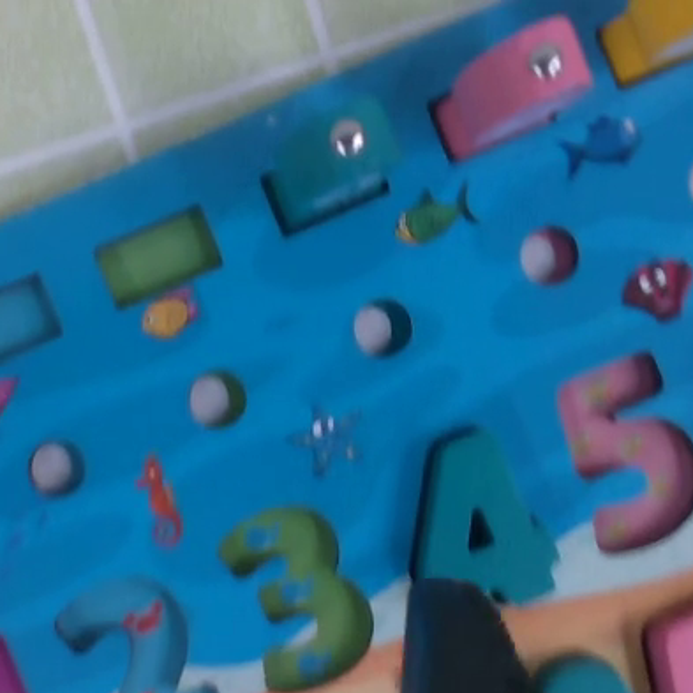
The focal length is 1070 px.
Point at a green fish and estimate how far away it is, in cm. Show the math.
Pixel: (431, 219)
Edges: (398, 227), (467, 200)
Size in pixels = √((467 − 398)² + (227 − 200)²) = 74 px
Real size ≈ 1.6 cm
Depth = focal length × real size ÷ size in pixels = 1070 × 1.6 ÷ 74 = 23.1 cm
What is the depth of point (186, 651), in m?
0.23
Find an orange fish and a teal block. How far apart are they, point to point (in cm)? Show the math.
Orange fish: at (171, 312), depth ≈ 23.3 cm
Teal block: at (482, 538), depth ≈ 23.1 cm
Gap in the image plane ≈ 8.3 cm
Depth gap = 23.3 − 23.1 = 0.2 cm
Straight-line distance = √(gap in the image plane² + depth gap²) = √(8.3² + 0.2²) = 8.3 cm
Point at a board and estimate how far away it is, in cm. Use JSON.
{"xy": [120, 466], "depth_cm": 23.4}
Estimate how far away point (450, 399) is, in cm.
23.4
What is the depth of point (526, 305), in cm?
23.4
